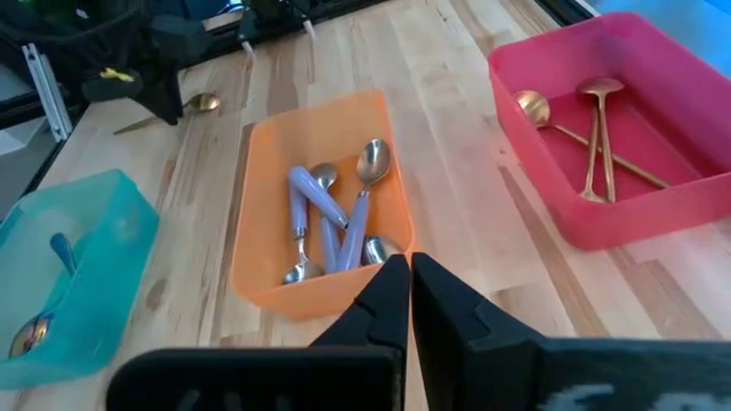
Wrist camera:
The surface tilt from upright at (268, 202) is 3 deg.
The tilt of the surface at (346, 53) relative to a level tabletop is 0 deg.
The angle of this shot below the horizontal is 49 deg.
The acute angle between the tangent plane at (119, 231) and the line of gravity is 9 deg.
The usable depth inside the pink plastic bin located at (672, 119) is 63 millimeters.
